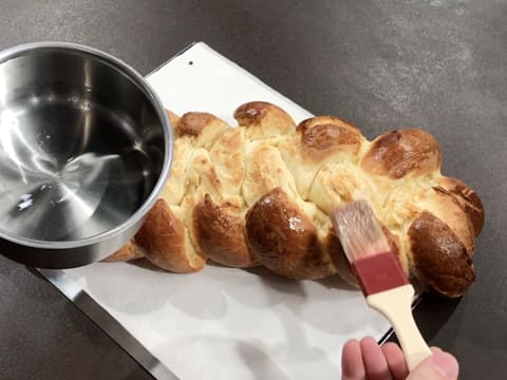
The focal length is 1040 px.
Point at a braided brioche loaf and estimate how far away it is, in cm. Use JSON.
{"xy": [298, 196], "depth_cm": 98.7}
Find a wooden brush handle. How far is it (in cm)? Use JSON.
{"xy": [401, 321], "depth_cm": 86.2}
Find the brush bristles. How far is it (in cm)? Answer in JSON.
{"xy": [359, 230], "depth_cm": 90.0}
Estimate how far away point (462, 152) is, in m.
1.180
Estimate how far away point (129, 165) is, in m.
0.945
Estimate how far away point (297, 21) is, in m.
1.307
